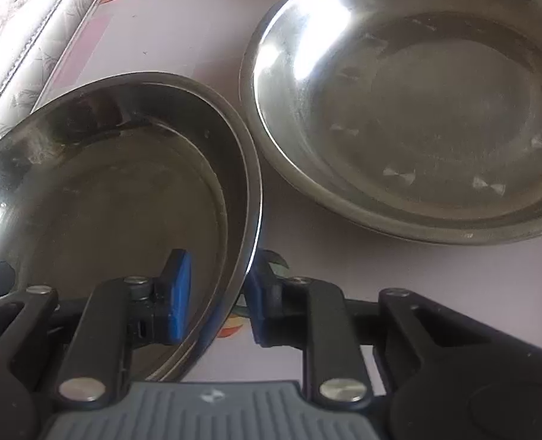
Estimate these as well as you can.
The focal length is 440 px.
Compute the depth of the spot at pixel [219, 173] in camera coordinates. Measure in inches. Seen from the camera, the spot at pixel [219, 173] lies at a depth of 7.1 in.
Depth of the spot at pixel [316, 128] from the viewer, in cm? The camera is separated from the spot at pixel [316, 128] by 20.9 cm.
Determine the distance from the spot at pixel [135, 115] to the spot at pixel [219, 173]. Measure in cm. Between the spot at pixel [135, 115] and the spot at pixel [219, 173], the distance is 5.9 cm.
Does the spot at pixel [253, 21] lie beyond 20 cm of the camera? yes
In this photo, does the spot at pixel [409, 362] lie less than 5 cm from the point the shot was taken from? no
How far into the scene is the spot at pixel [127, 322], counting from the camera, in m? The spot at pixel [127, 322] sits 0.078 m from the camera.
